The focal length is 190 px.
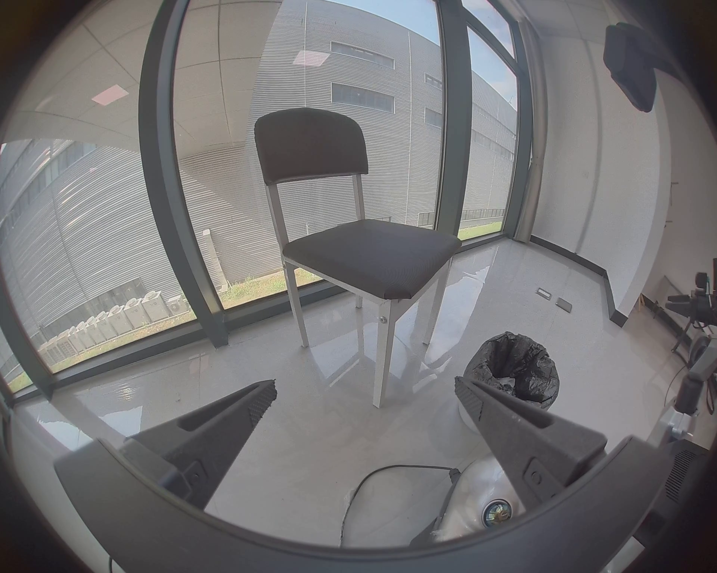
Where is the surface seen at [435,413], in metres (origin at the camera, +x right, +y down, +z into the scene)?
(0.234, 0.388, 0.506)

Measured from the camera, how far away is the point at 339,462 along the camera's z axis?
1.296 feet

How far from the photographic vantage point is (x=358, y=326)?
835mm

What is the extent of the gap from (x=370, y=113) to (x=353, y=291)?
36.36 inches

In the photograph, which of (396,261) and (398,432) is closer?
(396,261)

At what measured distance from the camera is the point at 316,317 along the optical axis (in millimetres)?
880

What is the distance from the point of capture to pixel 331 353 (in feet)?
2.342

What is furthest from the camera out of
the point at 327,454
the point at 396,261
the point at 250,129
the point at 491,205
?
the point at 491,205

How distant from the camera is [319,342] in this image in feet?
2.477

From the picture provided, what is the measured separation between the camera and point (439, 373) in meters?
0.629

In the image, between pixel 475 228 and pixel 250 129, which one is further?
pixel 475 228

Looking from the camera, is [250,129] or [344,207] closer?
[250,129]

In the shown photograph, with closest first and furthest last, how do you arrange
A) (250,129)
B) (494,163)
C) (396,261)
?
(396,261) → (250,129) → (494,163)

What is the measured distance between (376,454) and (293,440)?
0.766 ft

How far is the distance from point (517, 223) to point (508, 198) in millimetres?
325

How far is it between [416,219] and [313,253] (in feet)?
3.299

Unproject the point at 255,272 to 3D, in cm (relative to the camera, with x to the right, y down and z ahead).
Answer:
(-48.1, -7.1, 82.9)

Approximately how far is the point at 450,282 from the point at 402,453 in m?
0.991

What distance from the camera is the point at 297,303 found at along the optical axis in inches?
24.30

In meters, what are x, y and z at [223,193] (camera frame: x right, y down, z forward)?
(-0.529, -0.366, 0.609)

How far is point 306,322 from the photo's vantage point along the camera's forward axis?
0.849 meters

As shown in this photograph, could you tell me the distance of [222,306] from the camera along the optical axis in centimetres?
78.2

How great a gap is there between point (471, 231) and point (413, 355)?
152.5 cm
